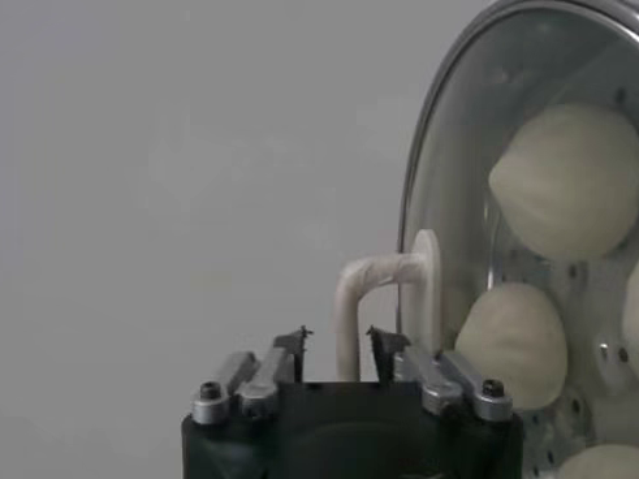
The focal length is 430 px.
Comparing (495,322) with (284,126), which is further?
(284,126)

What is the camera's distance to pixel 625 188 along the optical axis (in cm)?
19.0

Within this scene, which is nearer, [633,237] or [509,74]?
[633,237]

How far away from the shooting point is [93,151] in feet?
1.66

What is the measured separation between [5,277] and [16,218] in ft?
0.23

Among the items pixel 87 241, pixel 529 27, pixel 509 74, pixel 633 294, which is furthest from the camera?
pixel 87 241

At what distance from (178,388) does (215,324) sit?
8.7 cm

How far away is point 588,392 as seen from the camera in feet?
0.73

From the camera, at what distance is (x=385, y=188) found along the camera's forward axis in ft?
1.73

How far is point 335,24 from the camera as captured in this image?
529 mm

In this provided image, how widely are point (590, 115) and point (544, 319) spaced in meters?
0.11

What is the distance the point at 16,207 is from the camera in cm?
49.8

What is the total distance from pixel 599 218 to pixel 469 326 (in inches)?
3.98

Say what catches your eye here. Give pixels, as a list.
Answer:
- white handle (374, 279)
- clear glass cover (471, 169)

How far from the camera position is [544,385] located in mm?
230

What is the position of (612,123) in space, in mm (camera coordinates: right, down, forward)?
(134, -53, 195)

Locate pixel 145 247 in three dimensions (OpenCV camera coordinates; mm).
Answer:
(-207, 10, 507)

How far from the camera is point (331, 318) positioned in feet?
1.71
